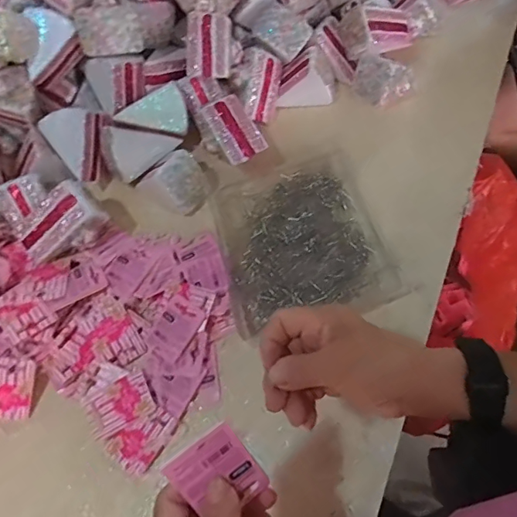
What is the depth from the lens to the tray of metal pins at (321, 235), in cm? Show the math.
Edge pixels: (231, 307), (394, 260)
Real size across the line of sight: about 19.9 cm
Size in pixels = sqrt((394 - 231)^2 + (307 - 260)^2) = 170 px
Focal length: about 470 px
Distance = focal length * real size / size in pixels = 470 * 19.9 / 170 = 55.0 cm
